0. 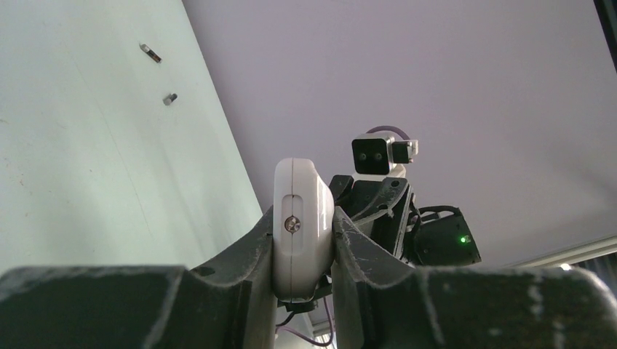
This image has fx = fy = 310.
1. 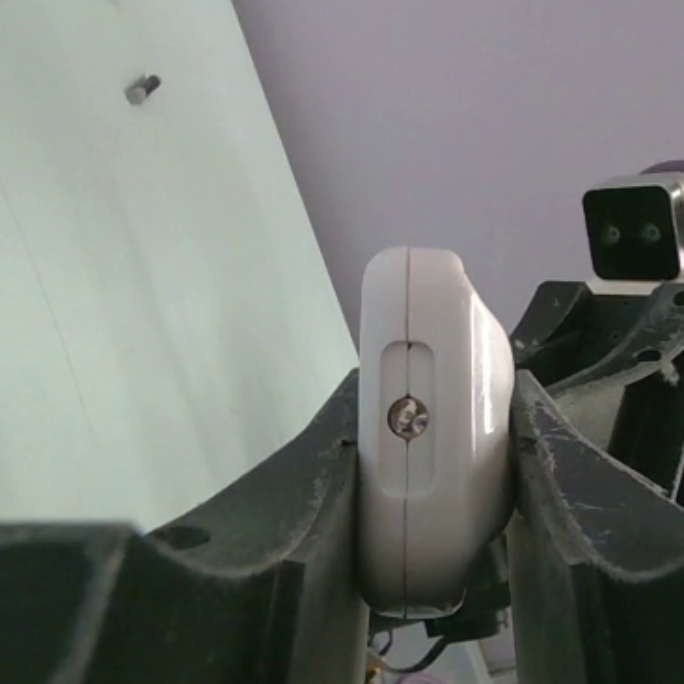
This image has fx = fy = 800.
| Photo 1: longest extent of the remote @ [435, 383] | 5 centimeters |
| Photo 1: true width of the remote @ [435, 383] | 2 centimeters |
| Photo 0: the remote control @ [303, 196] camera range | 11 centimeters |
